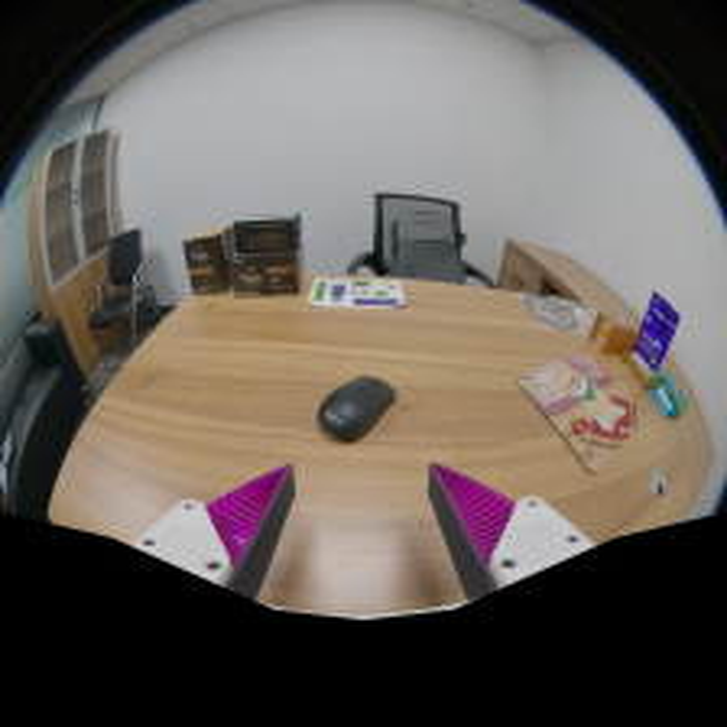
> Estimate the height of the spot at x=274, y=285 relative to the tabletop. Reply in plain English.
Its height is 2.5 centimeters.
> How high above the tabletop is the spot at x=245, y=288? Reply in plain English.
Its height is 2.1 centimeters.
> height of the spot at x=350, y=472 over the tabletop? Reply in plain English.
It's 0.0 centimeters up.
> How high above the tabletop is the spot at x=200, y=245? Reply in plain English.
It's 12.5 centimeters up.
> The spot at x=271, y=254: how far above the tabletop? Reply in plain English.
It's 9.3 centimeters up.
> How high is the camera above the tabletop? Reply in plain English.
It's 26.8 centimeters up.
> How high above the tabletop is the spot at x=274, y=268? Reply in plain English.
Its height is 6.3 centimeters.
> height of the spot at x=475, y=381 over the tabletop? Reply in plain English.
It's 0.0 centimeters up.
